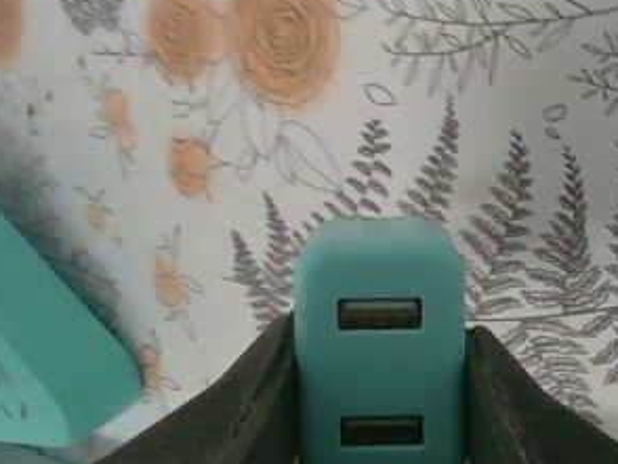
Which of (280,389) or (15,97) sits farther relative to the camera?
(15,97)

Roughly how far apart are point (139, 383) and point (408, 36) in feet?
0.54

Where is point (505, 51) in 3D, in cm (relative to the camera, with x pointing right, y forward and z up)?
(4.2, 17.2, 3.8)

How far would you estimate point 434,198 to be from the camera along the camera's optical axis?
0.634 feet

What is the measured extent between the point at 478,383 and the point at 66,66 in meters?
0.22

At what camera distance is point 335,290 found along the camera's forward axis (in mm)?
123

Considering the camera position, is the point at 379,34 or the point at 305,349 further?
the point at 379,34

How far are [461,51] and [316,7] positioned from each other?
0.145 feet

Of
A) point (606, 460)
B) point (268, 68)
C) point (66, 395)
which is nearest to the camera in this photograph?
point (606, 460)

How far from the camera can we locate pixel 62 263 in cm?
31.7

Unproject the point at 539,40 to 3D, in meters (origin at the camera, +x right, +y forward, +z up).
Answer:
(0.047, 0.166, 0.039)

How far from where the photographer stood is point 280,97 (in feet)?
0.72

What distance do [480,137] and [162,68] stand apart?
0.11m

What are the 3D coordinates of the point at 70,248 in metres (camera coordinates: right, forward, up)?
(-0.086, 0.311, -0.006)

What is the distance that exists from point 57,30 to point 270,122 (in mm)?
103

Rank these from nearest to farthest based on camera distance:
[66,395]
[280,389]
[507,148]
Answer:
[280,389]
[507,148]
[66,395]

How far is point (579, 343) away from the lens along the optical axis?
17.4cm

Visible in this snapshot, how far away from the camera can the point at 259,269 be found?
0.791 feet

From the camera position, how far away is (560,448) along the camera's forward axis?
86mm

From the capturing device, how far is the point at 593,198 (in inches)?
6.49

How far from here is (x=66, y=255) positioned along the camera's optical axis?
12.36 inches

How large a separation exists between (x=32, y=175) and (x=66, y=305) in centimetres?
5.9

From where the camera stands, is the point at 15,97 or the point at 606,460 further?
the point at 15,97
